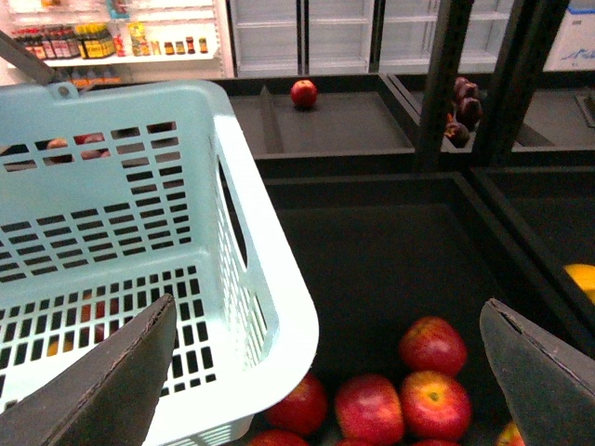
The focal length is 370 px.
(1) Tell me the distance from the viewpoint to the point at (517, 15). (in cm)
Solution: Roughly 66.3cm.
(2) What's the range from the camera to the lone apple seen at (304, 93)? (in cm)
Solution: Roughly 109.1cm.
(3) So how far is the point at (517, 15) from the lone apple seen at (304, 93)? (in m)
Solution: Roughly 0.571m.
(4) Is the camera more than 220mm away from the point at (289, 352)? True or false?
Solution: False.
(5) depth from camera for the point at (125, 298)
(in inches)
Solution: Roughly 15.5in.
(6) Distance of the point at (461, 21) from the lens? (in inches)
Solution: Roughly 25.6in.
